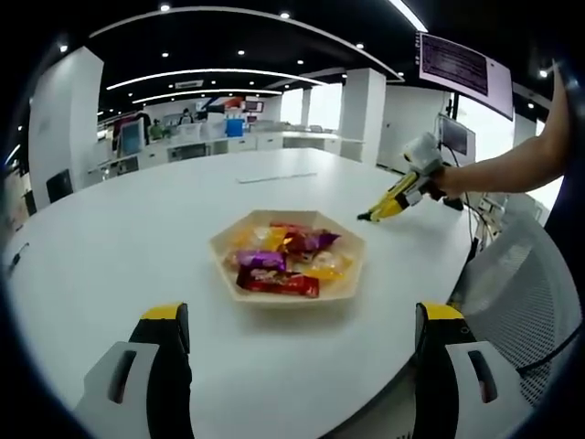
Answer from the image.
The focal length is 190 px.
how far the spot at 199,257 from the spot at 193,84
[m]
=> 6.70 m
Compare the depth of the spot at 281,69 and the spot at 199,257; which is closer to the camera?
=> The spot at 199,257
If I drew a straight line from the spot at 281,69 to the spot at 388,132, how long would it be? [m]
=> 3.50 m
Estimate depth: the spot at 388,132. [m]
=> 4.44 m
